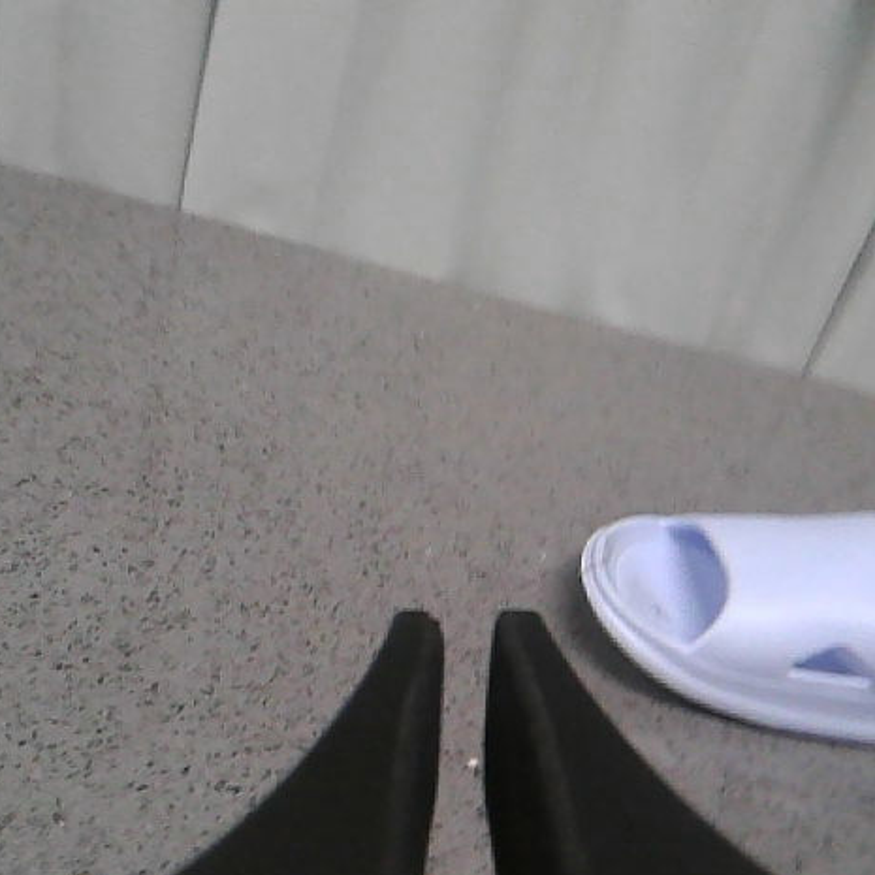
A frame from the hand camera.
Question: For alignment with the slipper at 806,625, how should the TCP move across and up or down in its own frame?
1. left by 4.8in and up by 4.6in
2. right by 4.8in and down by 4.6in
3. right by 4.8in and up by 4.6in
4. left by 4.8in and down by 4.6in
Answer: 2. right by 4.8in and down by 4.6in

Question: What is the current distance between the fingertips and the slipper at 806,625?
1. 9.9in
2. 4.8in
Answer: 1. 9.9in

